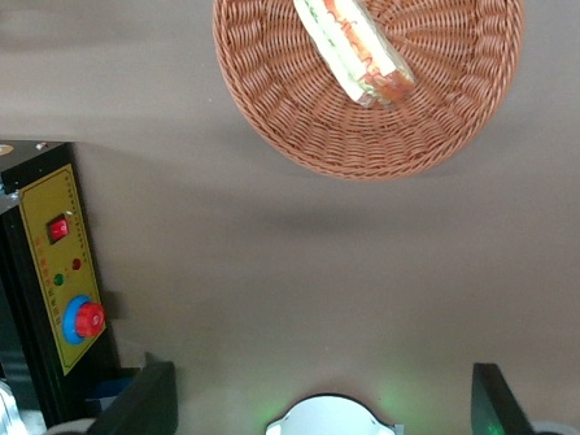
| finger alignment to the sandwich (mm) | right 1, up 155 |
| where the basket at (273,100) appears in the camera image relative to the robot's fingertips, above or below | above |
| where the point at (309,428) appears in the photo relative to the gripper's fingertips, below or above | below |
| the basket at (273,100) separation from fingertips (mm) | 413 |
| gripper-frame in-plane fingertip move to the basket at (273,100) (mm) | left 83, up 104 |
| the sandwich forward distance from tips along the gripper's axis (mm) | 303 |
